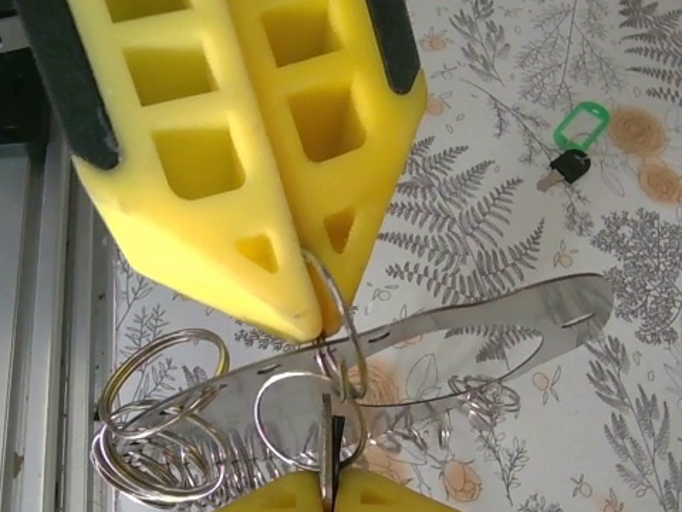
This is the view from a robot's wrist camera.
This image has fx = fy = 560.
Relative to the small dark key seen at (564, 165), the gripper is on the left.
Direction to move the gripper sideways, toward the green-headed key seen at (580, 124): right.
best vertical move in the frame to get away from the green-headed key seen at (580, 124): down
